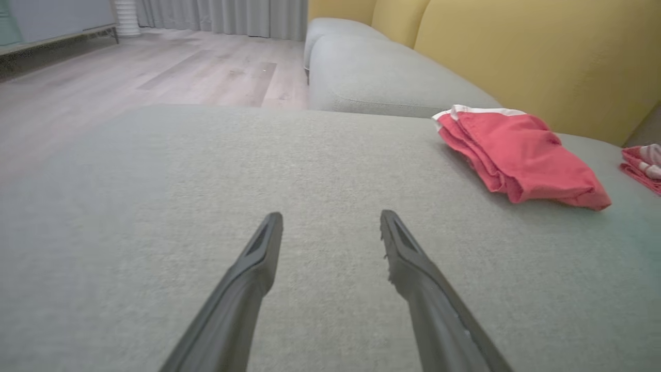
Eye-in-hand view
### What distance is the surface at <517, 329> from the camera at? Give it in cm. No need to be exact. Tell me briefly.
Looking through the camera, the surface at <517, 329> is about 18 cm away.

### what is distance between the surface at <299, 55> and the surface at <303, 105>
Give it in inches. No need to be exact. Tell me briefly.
Taking depth into account, the surface at <299, 55> and the surface at <303, 105> are 58 in apart.

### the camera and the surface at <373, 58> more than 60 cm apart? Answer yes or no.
yes

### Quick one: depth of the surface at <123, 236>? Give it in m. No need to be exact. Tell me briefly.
The surface at <123, 236> lies at roughly 0.20 m from the camera.

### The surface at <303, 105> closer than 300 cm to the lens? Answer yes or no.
yes

